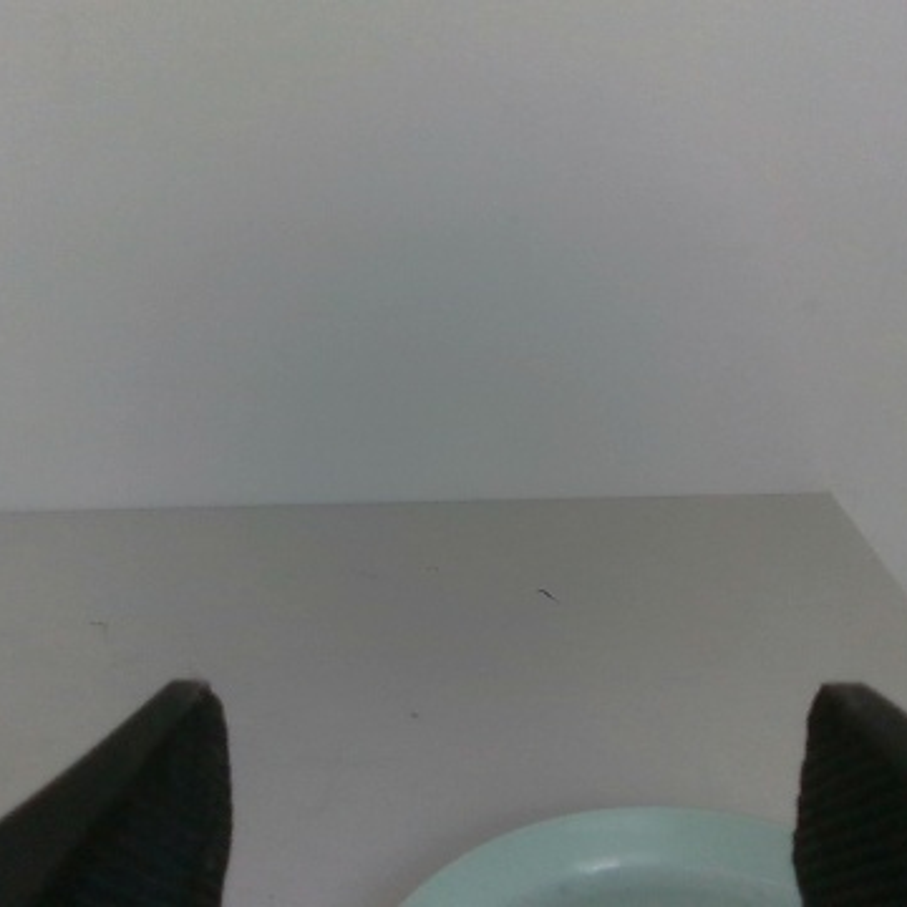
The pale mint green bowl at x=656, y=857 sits 36.5 centimetres from the camera.
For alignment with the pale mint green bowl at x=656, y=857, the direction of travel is right.
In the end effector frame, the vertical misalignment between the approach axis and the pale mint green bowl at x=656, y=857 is 17.7 centimetres down.
